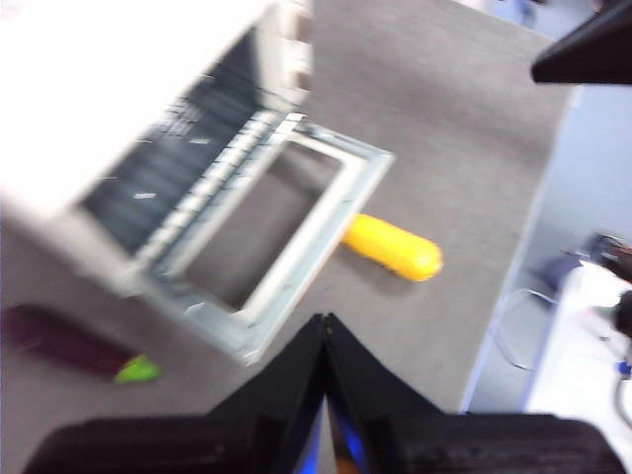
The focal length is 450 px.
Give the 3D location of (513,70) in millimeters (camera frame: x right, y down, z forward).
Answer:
(287, -252, 679)

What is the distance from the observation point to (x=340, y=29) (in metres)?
0.70

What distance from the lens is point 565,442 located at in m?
0.05

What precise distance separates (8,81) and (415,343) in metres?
0.46

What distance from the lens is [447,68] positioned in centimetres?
67.4

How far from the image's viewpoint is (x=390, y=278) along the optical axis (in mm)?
530

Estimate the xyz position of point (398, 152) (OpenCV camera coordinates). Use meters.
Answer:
(0.102, -0.116, 0.609)

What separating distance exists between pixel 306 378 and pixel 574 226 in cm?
160.1

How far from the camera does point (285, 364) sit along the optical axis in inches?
3.81

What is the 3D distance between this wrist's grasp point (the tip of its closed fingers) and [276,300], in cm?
32.8

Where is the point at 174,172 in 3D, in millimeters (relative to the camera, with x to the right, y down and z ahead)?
(-184, -81, 553)

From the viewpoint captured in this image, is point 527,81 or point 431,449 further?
point 527,81

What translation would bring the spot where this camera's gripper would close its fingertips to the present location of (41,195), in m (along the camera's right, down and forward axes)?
(-0.206, -0.061, 0.206)

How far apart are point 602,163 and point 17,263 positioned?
68.24 inches

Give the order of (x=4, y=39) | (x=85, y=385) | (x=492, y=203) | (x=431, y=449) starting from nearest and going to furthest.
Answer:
(x=431, y=449)
(x=4, y=39)
(x=85, y=385)
(x=492, y=203)

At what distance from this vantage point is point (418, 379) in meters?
0.48

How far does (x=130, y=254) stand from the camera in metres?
0.47

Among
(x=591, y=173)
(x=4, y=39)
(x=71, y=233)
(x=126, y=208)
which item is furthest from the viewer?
(x=591, y=173)

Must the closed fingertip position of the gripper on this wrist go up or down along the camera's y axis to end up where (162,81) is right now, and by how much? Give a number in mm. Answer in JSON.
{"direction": "up", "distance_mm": 160}

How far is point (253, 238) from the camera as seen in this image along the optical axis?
0.54 m

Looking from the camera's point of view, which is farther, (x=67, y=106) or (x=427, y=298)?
(x=427, y=298)

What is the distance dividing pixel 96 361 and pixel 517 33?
0.74 meters

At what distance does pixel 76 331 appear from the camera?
1.507 feet

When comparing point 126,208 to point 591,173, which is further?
point 591,173

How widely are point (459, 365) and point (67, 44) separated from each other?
489mm

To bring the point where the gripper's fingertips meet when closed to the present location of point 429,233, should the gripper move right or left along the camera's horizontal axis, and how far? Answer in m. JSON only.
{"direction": "right", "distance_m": 0.130}

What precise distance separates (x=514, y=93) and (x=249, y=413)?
696 millimetres
